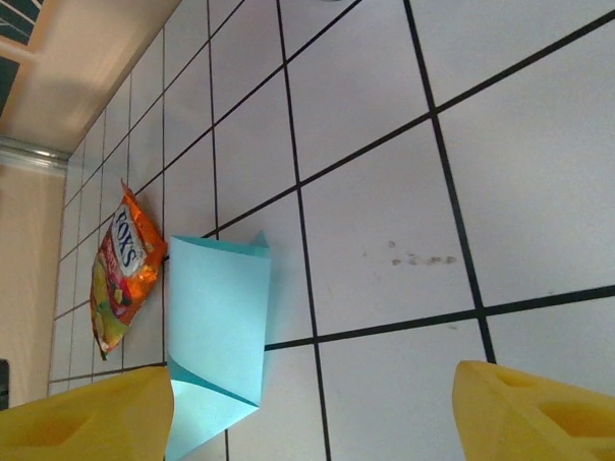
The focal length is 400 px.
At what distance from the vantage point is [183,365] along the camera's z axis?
11.16 inches

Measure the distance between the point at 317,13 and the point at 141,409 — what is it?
28.0cm

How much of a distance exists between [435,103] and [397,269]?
86 millimetres

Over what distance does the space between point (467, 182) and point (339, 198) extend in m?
0.078

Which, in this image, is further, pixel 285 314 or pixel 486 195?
pixel 285 314

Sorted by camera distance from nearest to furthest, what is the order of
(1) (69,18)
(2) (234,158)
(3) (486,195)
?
(3) (486,195)
(2) (234,158)
(1) (69,18)

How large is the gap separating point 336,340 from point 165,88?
1.216 feet

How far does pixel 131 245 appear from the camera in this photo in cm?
39.6

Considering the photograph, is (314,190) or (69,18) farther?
(69,18)

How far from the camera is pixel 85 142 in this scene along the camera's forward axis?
0.688 metres

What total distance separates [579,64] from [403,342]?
0.139 meters

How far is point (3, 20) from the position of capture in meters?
0.509

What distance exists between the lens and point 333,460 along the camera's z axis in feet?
0.705

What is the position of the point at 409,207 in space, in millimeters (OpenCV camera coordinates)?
(52, -12, 205)

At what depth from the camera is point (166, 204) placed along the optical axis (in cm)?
41.3

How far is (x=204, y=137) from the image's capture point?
0.375 metres

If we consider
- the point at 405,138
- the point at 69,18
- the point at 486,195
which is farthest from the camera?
the point at 69,18

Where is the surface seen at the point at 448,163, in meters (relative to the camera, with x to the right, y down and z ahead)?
(0.068, -0.032, 0.194)

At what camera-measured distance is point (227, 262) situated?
265 mm

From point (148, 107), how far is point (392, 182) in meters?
0.387

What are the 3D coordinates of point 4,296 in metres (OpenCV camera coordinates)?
(-0.528, 0.115, 0.683)

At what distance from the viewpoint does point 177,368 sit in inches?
11.26

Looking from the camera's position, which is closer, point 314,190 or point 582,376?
point 582,376
